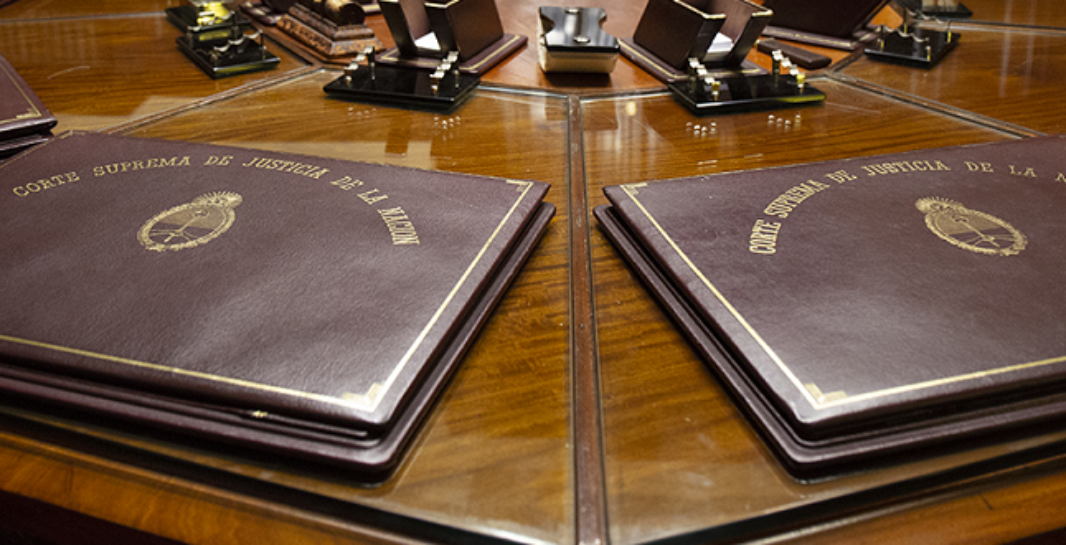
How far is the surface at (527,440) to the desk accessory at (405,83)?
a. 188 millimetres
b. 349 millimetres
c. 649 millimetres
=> c
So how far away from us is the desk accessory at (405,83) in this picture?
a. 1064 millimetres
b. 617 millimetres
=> a
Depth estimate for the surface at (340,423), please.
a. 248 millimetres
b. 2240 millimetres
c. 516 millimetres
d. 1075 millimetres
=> c
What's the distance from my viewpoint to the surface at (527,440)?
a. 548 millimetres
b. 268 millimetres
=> a
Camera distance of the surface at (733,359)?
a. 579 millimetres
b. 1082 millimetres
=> a
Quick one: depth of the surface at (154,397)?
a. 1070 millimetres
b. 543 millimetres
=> b
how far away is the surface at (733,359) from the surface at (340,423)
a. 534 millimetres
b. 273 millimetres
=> b
